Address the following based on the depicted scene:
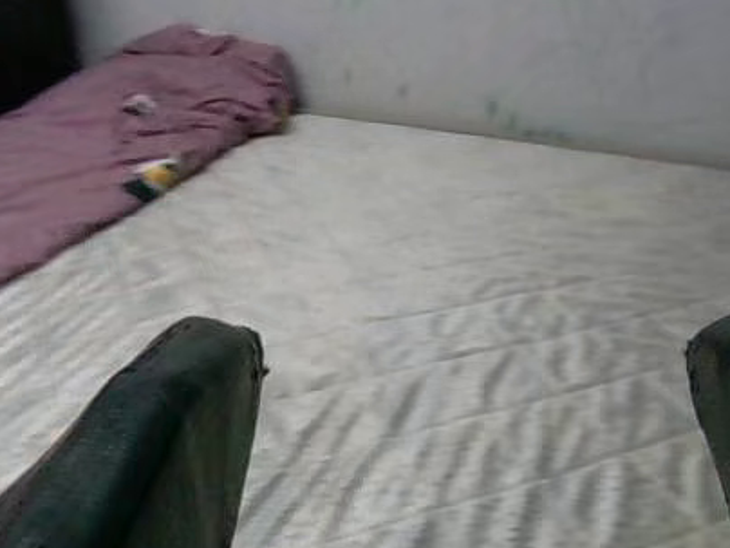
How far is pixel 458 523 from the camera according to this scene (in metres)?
0.581

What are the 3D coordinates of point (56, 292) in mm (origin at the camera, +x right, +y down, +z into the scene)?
(-369, 23, 925)

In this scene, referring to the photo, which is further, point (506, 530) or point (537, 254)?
point (537, 254)

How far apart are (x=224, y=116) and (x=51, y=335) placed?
2.018 ft

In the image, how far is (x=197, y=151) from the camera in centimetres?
125.2

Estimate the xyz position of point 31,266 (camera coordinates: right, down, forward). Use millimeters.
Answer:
(-420, -8, 976)

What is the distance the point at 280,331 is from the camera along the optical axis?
2.706ft

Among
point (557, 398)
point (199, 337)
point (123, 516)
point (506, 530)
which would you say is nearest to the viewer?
point (123, 516)

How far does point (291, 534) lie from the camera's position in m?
0.579

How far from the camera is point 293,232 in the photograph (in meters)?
1.038

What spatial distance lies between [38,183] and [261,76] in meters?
0.464

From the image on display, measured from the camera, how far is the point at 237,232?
104.4cm

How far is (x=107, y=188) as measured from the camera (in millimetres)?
1126

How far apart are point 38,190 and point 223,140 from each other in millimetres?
315

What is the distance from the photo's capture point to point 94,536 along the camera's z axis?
5.9 cm

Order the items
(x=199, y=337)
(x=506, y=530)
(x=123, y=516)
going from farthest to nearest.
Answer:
1. (x=506, y=530)
2. (x=199, y=337)
3. (x=123, y=516)

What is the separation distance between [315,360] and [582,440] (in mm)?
285

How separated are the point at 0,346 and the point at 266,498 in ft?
1.280

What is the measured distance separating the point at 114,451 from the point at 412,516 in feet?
1.827

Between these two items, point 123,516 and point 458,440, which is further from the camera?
point 458,440

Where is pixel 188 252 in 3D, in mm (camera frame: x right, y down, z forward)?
(-230, -28, 1000)

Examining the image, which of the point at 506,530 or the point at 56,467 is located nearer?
the point at 56,467

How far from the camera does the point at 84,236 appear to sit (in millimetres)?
1043
